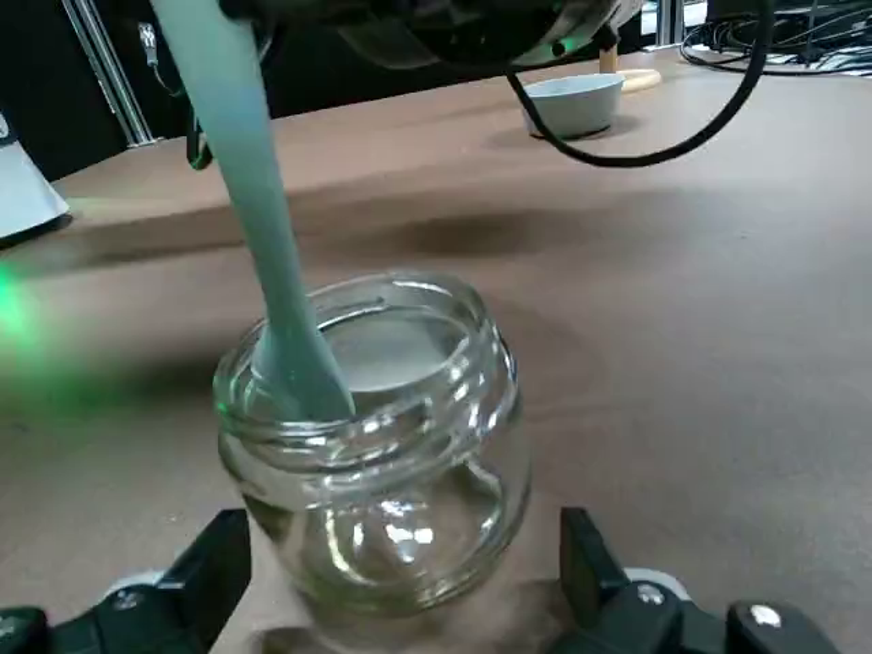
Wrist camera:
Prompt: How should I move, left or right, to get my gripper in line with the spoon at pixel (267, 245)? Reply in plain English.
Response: From what I can see, left.

